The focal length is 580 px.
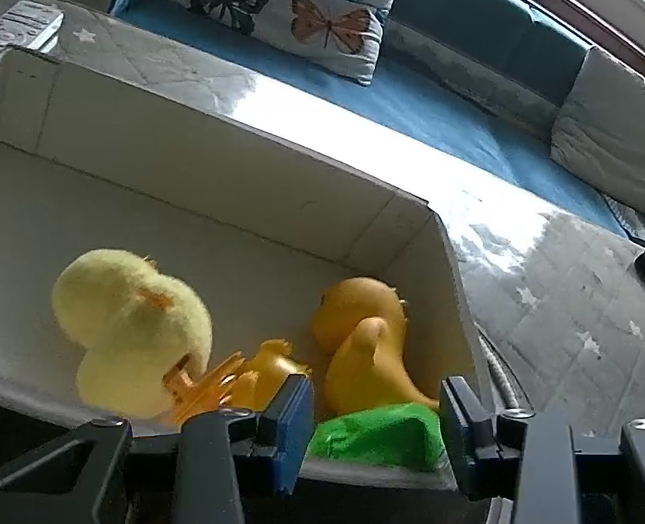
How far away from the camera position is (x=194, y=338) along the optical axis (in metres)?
0.23

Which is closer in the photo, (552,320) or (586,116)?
(552,320)

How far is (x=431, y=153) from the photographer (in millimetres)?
575

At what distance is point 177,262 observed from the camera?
12.41 inches

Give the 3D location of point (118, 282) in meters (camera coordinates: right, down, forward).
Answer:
(-0.085, 0.009, 0.230)

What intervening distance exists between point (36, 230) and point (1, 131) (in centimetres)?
7.3

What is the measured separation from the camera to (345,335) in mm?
294

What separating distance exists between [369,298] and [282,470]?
0.20m

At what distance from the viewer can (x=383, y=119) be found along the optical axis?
4.575ft

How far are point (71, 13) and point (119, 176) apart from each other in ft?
0.81

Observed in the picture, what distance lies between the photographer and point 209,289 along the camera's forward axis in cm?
31.3

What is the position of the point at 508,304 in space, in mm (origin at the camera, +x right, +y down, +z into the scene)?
(148, 35, 445)

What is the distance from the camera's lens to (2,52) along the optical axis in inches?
10.11

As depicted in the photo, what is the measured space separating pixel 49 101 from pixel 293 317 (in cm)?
18.7

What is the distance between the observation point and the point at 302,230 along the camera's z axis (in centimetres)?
36.0

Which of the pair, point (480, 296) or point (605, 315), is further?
point (605, 315)

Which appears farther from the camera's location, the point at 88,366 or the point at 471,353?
the point at 471,353
